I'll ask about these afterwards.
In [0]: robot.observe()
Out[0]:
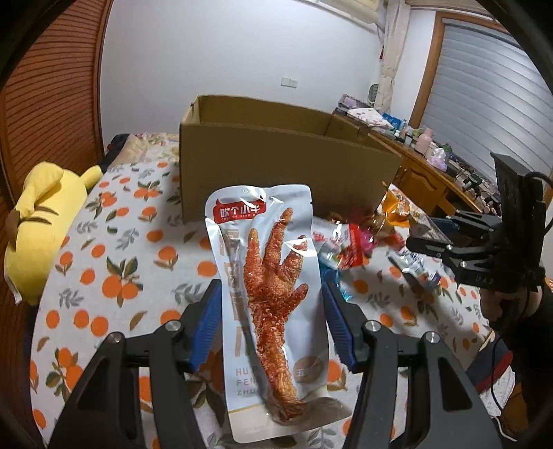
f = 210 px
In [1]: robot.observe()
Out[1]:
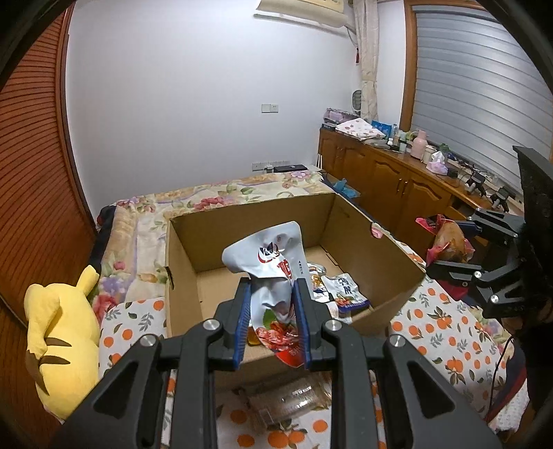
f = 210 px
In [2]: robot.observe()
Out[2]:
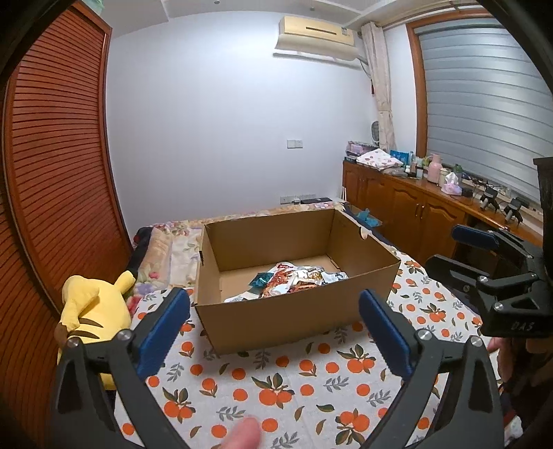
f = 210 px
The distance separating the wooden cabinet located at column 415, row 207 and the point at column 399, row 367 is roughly 165 cm.
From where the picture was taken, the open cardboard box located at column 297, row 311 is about 26 cm away.
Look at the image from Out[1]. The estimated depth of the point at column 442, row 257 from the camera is 14 cm.
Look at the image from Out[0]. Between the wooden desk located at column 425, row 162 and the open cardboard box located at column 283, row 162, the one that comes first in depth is the open cardboard box.
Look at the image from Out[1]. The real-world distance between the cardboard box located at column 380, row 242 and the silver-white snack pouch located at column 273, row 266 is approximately 24 cm.
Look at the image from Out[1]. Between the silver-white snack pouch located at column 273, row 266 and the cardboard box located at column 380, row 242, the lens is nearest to the silver-white snack pouch.
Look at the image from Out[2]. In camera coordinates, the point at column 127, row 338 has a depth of 6 cm.
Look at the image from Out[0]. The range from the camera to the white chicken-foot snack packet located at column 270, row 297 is 11 cm.
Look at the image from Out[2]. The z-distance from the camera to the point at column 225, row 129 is 179 cm.
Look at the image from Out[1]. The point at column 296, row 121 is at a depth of 193 cm.
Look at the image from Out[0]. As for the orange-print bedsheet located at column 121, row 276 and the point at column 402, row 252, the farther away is the point at column 402, row 252.
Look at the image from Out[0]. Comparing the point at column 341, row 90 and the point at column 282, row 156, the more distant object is the point at column 341, row 90.
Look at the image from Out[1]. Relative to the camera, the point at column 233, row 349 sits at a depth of 7 cm.
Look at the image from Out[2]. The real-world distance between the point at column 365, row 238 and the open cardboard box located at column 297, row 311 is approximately 20 cm.
